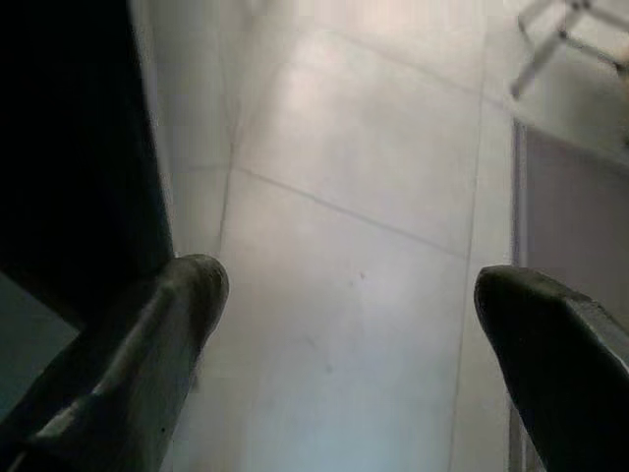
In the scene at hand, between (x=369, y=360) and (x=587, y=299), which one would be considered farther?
(x=369, y=360)

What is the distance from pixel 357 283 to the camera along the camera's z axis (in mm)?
844

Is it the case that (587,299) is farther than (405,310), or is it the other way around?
(405,310)

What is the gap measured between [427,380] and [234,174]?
0.590 metres

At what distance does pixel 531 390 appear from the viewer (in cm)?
7.7

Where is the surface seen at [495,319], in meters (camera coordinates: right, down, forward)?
(0.042, 0.020, 0.091)

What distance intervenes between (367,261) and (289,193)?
8.95 inches

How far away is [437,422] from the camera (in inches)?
30.77

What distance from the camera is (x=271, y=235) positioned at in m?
0.836

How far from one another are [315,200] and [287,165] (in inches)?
4.12

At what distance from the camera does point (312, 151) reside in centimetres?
94.9

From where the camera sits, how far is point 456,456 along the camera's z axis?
767 mm

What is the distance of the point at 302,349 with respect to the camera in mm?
762

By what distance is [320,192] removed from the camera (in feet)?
2.983

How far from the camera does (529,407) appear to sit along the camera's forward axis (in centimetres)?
7.8

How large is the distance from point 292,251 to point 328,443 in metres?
0.367

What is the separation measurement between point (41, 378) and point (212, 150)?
855 mm

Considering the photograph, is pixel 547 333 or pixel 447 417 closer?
pixel 547 333

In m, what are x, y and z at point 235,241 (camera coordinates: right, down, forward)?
(-0.162, 0.020, 0.812)

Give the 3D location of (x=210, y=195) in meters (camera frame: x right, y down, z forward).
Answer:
(-0.218, -0.076, 0.837)
